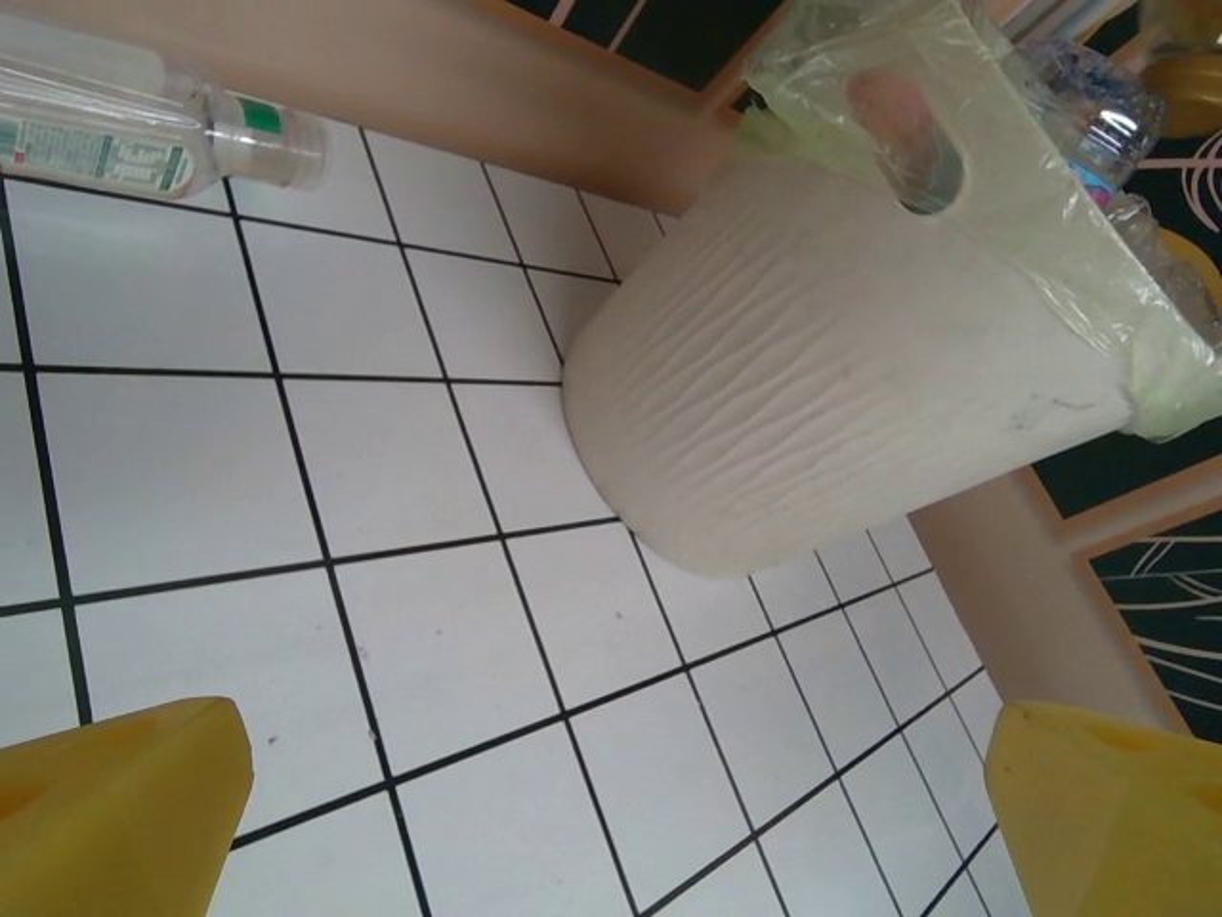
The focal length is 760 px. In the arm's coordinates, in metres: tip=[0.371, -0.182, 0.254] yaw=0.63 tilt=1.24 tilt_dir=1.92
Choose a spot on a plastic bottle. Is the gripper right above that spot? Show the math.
Plastic bottle: pixel (100, 113)
Spot straight below the gripper: below the image
Gap right in the image ≈ -0.135 m
Gap up in the image ≈ 0.292 m
Image right, in the arm's axes = (cos(yaw), sin(yaw)) = (cos(0.63), sin(0.63)) = (0.808, 0.589)
Image up, in the arm's axes = (-sin(yaw), cos(yaw)) = (-0.589, 0.808)
Move = gap right · image right + gap up · image up = -0.135 · (0.808, 0.589) + 0.292 · (-0.589, 0.808) = (-0.281, 0.156) m
New position = tip + move = (0.371, -0.182) + (-0.281, 0.156) = (0.090, -0.026) m
Length of the move = √((-0.281)² + 0.156²) = 0.321 m
Lined up (within 0.02 m)? 0.321 ≥ 0.02, so no
